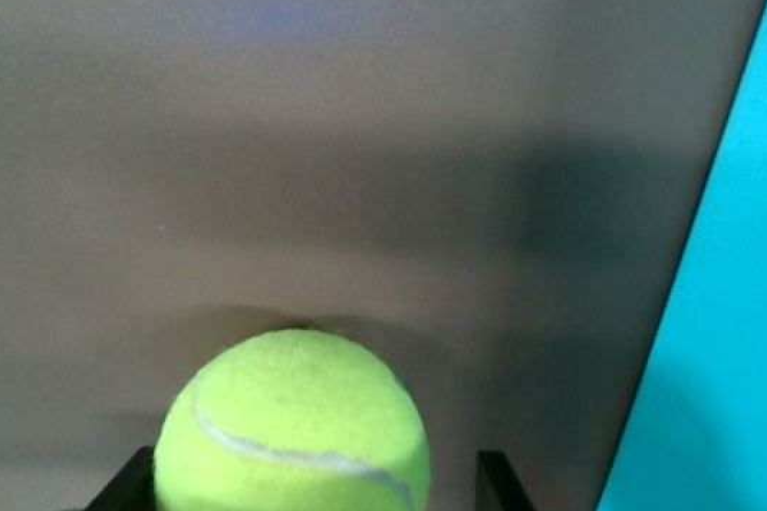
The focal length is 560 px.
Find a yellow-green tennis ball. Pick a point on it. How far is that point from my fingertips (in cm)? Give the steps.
Where the fingertips would meet: at (327, 465), depth ≈ 16.4 cm
Yellow-green tennis ball: at (292, 462), depth ≈ 11.7 cm
Forward = object depth − fingertip depth = 11.7 − 16.4 = -4.7 cm
Right of the fingertips ≈ -0.4 cm
Down from the fingertips ≈ -1.8 cm
Straight-line distance = √(forward² + right² + down²) = √((-4.7)² + (-0.4)² + (-1.8)²) = 5.0 cm
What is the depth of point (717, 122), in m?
0.148
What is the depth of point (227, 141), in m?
0.134
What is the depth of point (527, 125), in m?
0.142
